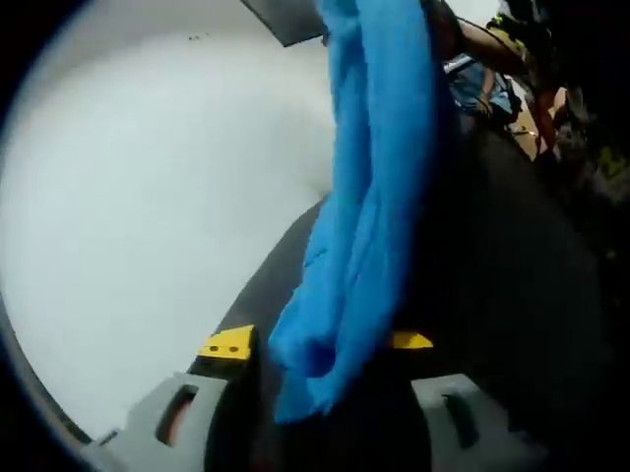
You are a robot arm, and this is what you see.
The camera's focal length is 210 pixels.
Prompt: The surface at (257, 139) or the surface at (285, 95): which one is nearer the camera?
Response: surface at (257, 139)

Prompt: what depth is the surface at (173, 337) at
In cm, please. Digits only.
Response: 42.6

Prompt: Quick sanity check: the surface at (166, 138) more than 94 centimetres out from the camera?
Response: no

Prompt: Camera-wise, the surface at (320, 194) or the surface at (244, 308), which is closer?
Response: surface at (244, 308)

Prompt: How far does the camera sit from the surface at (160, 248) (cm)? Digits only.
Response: 48.8

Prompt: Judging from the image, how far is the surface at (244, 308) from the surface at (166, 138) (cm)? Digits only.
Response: 70.2

